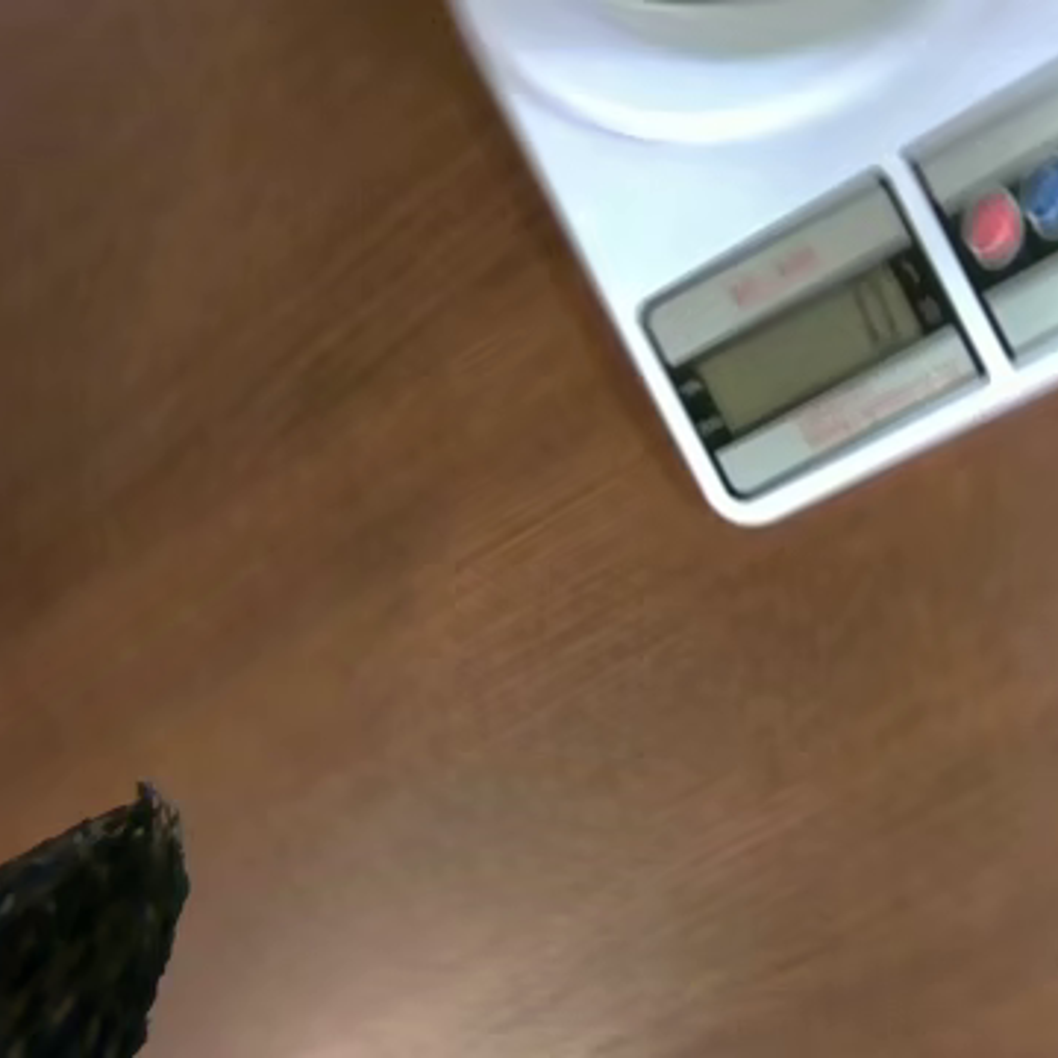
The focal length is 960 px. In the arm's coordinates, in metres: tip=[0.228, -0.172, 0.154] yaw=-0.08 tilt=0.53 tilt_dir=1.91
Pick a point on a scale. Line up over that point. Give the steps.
Scale: at (909, 201)
Spot straight below the gripper: (786, 673)
Gap right in the image ≈ 0.031 m
Gap up in the image ≈ 0.115 m
Image right, in the arm's axes = (cos(yaw), sin(yaw)) = (cos(-0.08), sin(-0.08)) = (0.997, -0.080)
Image up, in the arm's axes = (-sin(yaw), cos(yaw)) = (0.080, 0.997)
Move = gap right · image right + gap up · image up = 0.031 · (0.997, -0.080) + 0.115 · (0.080, 0.997) = (0.040, 0.112) m
Target = tip + move = (0.228, -0.172) + (0.040, 0.112) = (0.268, -0.060) m
Distance to move = √(0.040² + 0.112²) = 0.119 m
Lined up before the move (within 0.02 m)? 0.119 ≥ 0.02, so no
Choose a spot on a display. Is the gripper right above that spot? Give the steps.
Display: at (856, 324)
Spot straight below the gripper: (786, 673)
Gap right in the image ≈ 0.018 m
Gap up in the image ≈ 0.087 m
Image right, in the arm's axes = (cos(yaw), sin(yaw)) = (cos(-0.08), sin(-0.08)) = (0.997, -0.080)
Image up, in the arm's axes = (-sin(yaw), cos(yaw)) = (0.080, 0.997)
Move = gap right · image right + gap up · image up = 0.018 · (0.997, -0.080) + 0.087 · (0.080, 0.997) = (0.025, 0.085) m
Target = tip + move = (0.228, -0.172) + (0.025, 0.085) = (0.253, -0.087) m
Distance to move = √(0.025² + 0.085²) = 0.089 m
Lined up (within 0.02 m)? 0.089 ≥ 0.02, so no
